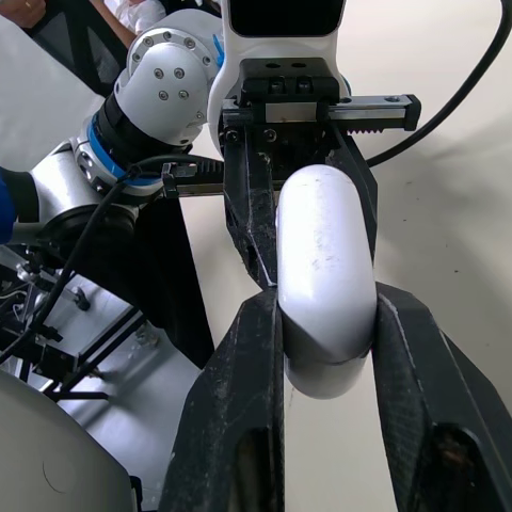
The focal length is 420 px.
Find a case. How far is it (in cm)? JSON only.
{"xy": [324, 273], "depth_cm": 8.3}
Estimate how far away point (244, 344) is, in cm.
7.0
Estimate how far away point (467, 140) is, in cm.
25.0
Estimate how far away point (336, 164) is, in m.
0.154
